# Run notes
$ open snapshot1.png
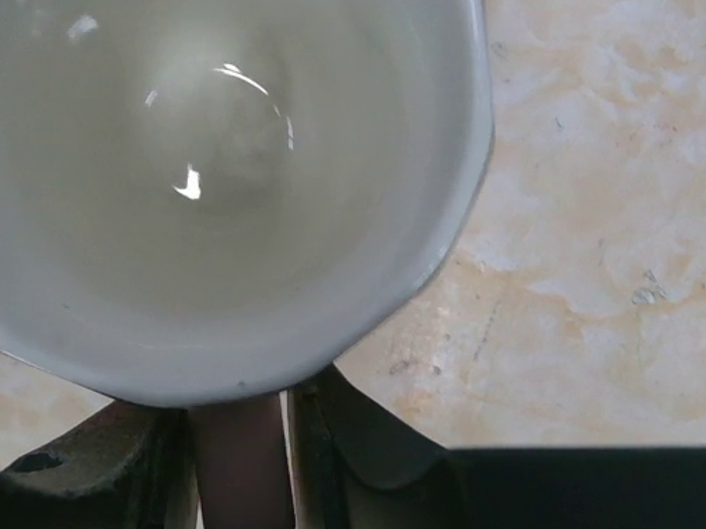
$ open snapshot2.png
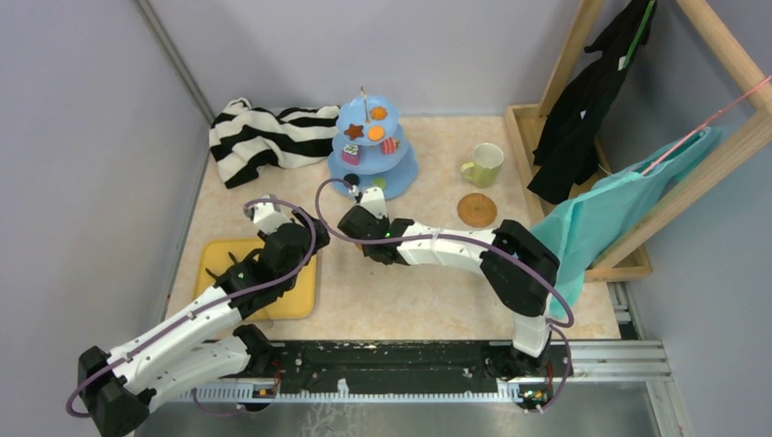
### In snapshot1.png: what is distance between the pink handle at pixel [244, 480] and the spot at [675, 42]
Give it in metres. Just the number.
0.196

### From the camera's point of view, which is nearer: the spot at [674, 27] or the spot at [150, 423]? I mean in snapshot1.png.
spot at [150, 423]

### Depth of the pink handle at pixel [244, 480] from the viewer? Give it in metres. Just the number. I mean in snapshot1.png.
0.099

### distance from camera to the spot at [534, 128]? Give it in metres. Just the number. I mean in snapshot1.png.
0.206

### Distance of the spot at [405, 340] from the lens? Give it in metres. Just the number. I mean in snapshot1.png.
0.208

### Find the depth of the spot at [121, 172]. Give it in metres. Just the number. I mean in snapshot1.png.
0.115

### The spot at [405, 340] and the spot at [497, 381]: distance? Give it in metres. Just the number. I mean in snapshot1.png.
0.035

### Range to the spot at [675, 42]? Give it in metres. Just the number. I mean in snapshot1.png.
0.210

